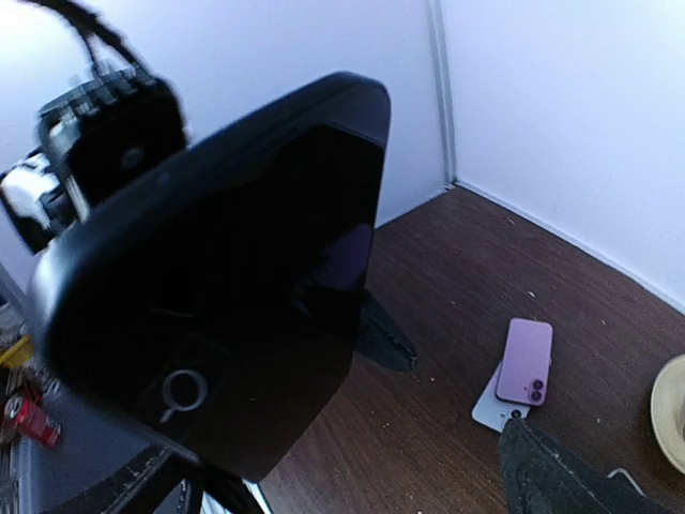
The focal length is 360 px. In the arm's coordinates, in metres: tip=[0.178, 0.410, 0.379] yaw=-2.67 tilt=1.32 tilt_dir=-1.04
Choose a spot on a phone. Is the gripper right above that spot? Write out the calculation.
Phone: pixel (521, 384)
Going straight down, the gripper lands at: (353, 449)
Offset right in the picture ~ 0.159 m
Offset up in the picture ~ 0.194 m
Picture right, in the arm's axes = (cos(yaw), sin(yaw)) = (cos(-2.67), sin(-2.67)) = (-0.891, -0.454)
Picture up, in the arm's axes = (-sin(yaw), cos(yaw)) = (0.454, -0.891)
Move = offset right * picture right + offset up * picture up = 0.159 * (-0.891, -0.454) + 0.194 * (0.454, -0.891) = (-0.054, -0.245) m
Target = tip + move = (0.178, 0.410) + (-0.054, -0.245) = (0.124, 0.165) m
Distance to move = sqrt((-0.054)**2 + (-0.245)**2) = 0.251 m
Lined up (within 0.02 m)? 0.251 >= 0.02, so no
